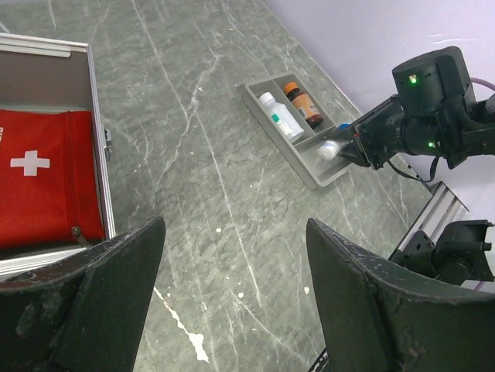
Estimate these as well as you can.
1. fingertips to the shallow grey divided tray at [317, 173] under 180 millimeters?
No
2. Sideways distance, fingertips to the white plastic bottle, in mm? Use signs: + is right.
58
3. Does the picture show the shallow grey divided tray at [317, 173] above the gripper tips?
Yes
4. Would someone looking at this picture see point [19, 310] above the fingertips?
No
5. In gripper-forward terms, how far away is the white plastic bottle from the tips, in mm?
359
